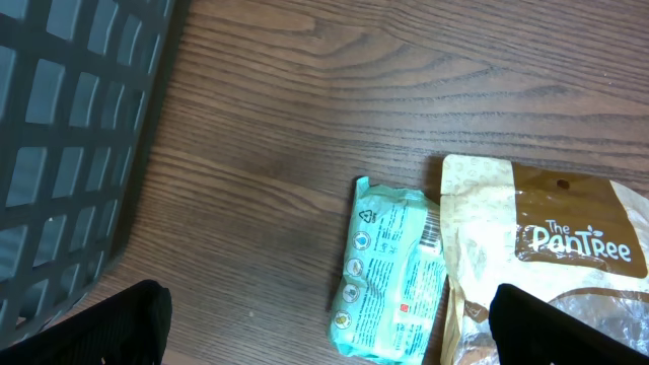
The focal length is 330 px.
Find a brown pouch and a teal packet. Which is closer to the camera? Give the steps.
Brown pouch: pixel (546, 228), depth ≈ 19.7 cm
Teal packet: pixel (388, 295), depth ≈ 22.6 cm
Compare the depths: 19.7 < 22.6
Closer to the camera: brown pouch
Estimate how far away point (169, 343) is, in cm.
27.1
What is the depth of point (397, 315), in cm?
22.8
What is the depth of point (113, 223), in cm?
21.9
